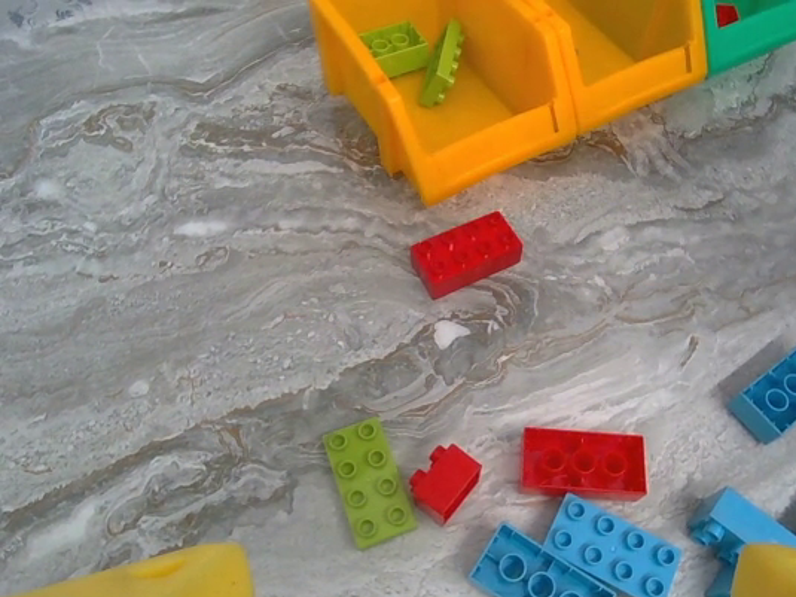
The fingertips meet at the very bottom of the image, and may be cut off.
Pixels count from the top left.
The sideways correction needed to align the end effector with the small lime green lego at pixel (444, 60) is three centimetres left.
Looking down the gripper's axis, the fingertips are behind the small lime green lego at pixel (444, 60) by forty centimetres.
The up/down offset of the small lime green lego at pixel (444, 60) from the tool axis, in the tool frame, is eight centimetres up.
